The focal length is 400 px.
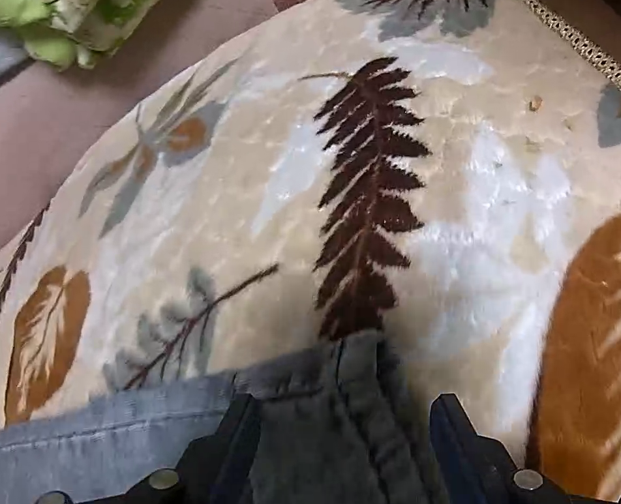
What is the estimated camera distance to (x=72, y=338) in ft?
0.786

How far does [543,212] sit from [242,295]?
0.460ft

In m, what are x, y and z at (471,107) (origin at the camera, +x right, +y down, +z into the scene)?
(0.080, -0.075, 0.183)

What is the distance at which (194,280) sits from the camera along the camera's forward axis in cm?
20.6

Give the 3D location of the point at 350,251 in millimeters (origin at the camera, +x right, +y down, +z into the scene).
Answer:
(18, 0, 176)

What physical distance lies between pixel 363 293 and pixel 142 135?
0.253 m

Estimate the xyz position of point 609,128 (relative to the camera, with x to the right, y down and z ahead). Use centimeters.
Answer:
(14.3, -6.6, 14.9)

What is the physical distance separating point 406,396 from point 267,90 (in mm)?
211

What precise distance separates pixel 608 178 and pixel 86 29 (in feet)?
1.164

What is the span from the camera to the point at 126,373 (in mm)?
199

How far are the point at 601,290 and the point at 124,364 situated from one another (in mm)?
233

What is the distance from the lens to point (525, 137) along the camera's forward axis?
0.164 metres

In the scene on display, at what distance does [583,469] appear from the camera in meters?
0.098

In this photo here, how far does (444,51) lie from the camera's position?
0.209 m

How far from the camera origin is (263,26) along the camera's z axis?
12.21 inches

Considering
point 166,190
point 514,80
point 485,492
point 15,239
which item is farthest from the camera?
point 15,239

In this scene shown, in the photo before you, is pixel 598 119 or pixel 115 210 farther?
pixel 115 210

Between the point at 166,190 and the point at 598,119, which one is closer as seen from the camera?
the point at 598,119

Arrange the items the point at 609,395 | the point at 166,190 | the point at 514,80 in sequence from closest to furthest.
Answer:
the point at 609,395 → the point at 514,80 → the point at 166,190

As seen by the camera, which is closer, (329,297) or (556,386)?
(556,386)

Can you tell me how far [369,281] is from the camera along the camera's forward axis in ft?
0.547

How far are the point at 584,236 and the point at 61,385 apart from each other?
0.310 meters

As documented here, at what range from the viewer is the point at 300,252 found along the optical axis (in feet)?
0.614
